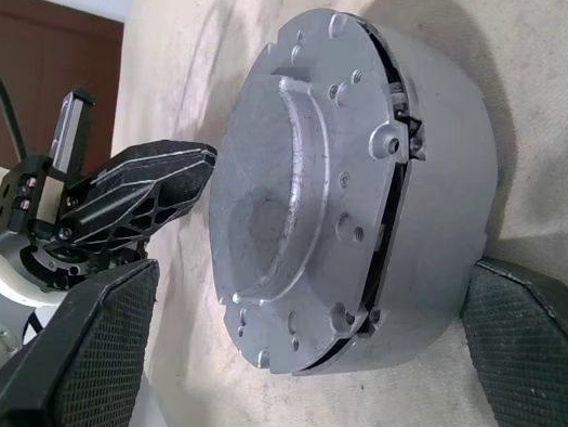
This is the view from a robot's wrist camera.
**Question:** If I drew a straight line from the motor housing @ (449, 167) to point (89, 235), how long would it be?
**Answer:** 5.5 inches.

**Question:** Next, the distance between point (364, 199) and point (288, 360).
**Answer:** 1.6 inches.

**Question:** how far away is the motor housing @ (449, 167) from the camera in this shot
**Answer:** 3.1 inches.

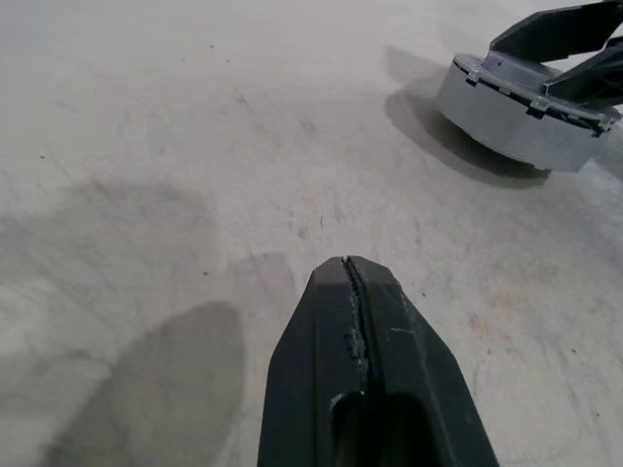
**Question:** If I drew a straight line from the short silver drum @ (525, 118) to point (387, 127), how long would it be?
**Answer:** 2.7 inches.

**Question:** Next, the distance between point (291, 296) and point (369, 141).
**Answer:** 4.2 inches.

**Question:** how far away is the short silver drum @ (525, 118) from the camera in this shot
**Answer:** 7.6 inches.

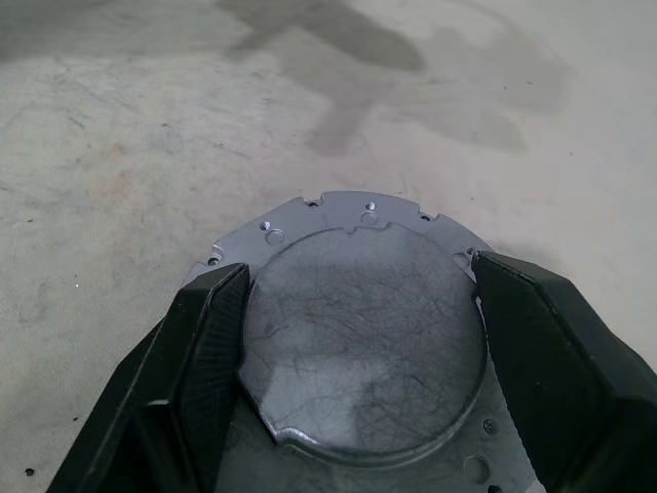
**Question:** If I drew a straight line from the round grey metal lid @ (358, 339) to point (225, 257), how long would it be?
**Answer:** 1.7 inches.

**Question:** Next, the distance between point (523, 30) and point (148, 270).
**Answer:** 9.5 inches.

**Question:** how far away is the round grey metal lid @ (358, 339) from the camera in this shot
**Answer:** 3.6 inches.

